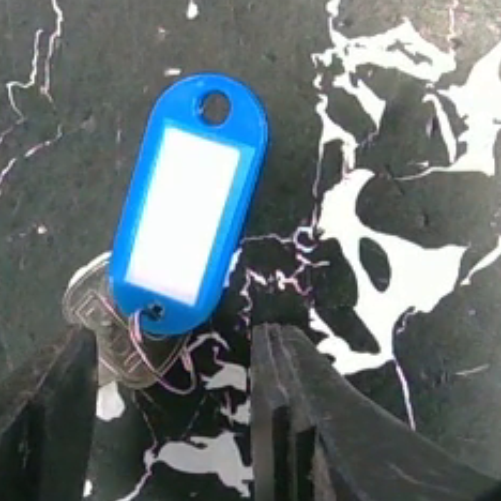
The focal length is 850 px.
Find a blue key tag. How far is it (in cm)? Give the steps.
Position in the image: (204, 144)
Endpoints: (148, 333), (224, 77)
Size in the image = √((224 - 148)² + (333 - 77)²) = 267 px
Real size ≈ 4.8 cm
Depth = focal length × real size / size in the image = 850 × 4.8 / 267 = 15.3 cm
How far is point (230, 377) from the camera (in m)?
0.160
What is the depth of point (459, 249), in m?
0.146
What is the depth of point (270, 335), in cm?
13.3
